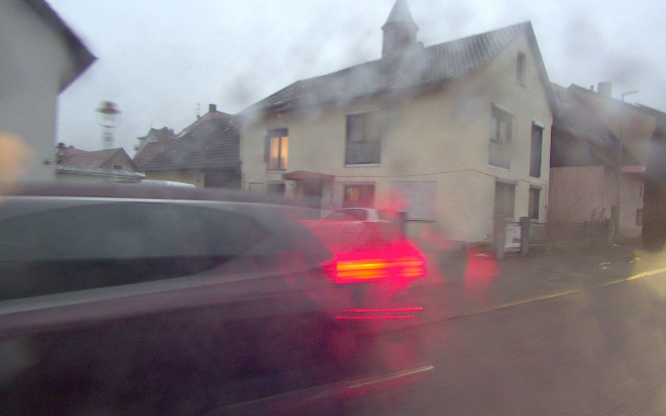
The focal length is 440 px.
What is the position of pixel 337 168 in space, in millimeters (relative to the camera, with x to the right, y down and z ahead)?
(176, -1665, 19160)

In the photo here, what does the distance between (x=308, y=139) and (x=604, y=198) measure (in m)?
13.9

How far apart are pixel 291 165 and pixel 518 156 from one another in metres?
9.97

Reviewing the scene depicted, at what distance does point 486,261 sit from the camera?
1170 cm

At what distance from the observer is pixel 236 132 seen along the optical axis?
92.2 feet

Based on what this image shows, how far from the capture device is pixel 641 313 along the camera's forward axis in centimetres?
675

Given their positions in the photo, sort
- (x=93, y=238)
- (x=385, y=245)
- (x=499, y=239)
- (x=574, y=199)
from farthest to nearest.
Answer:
(x=574, y=199)
(x=499, y=239)
(x=385, y=245)
(x=93, y=238)

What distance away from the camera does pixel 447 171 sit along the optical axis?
16.1 metres

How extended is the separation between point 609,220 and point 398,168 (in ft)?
38.0

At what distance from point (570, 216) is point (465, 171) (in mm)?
8295

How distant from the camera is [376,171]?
17893mm

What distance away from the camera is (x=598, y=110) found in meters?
26.5

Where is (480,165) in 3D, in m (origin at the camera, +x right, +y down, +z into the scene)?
(5.39, -1.47, 16.18)

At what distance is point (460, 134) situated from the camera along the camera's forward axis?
15763mm

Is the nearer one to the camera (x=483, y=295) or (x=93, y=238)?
(x=93, y=238)

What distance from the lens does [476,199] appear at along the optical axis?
16061 millimetres

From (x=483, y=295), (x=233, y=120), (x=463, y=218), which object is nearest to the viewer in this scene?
(x=483, y=295)

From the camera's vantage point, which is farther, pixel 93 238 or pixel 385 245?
pixel 385 245

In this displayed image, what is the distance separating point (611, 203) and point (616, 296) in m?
13.8

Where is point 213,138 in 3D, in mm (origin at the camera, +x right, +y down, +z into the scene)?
(-7912, -4433, 29074)

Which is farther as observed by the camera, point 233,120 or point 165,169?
point 165,169

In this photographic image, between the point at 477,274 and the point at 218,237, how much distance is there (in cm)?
842

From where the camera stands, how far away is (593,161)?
20124mm
